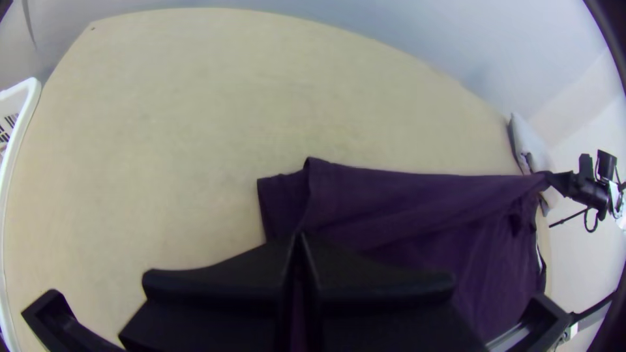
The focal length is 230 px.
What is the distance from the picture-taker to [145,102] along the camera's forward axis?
0.149m

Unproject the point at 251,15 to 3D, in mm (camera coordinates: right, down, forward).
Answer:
(-60, -215, 231)

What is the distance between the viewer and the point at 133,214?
4.68 inches

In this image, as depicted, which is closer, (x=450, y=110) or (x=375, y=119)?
(x=375, y=119)

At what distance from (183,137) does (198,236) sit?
7.3 cm

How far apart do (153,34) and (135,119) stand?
0.423ft

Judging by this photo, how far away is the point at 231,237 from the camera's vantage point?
0.135 meters

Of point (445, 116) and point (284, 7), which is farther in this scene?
point (284, 7)

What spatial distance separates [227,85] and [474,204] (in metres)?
0.305

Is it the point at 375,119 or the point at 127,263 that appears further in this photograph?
the point at 375,119

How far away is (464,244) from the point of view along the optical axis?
0.196 m

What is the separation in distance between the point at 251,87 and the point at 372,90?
5.38 inches

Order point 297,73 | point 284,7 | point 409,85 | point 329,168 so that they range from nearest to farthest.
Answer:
point 329,168
point 297,73
point 409,85
point 284,7

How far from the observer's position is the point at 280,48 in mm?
216

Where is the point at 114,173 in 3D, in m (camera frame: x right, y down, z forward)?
(-0.132, -0.005, 0.123)

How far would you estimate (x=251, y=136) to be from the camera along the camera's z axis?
0.165m

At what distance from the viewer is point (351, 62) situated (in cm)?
24.3

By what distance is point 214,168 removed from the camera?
148 millimetres

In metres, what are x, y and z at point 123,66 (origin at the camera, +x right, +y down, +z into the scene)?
(-0.175, -0.115, 0.153)

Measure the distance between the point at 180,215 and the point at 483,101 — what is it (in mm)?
650

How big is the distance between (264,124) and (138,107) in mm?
110

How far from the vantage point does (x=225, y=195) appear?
0.472 ft

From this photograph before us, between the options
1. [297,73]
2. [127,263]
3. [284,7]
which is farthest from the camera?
[284,7]
